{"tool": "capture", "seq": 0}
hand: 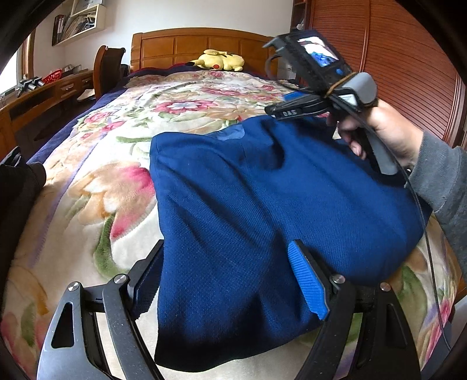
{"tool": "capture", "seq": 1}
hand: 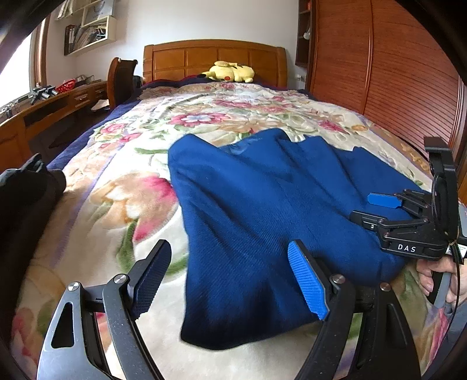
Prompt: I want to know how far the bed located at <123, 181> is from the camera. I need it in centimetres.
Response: 26.8

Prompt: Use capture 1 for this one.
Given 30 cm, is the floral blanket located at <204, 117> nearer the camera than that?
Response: No

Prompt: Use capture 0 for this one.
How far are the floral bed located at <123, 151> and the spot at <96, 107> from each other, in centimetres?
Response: 55.6

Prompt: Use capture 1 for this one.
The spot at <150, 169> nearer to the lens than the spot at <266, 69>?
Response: Yes

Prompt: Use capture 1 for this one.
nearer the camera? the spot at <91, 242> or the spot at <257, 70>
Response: spot at <91, 242>

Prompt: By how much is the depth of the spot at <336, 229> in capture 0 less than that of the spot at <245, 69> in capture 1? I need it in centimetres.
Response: 117.0

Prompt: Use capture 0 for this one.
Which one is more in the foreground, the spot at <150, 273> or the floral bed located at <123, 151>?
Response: spot at <150, 273>

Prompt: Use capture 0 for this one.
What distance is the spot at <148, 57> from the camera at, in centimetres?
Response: 114.5

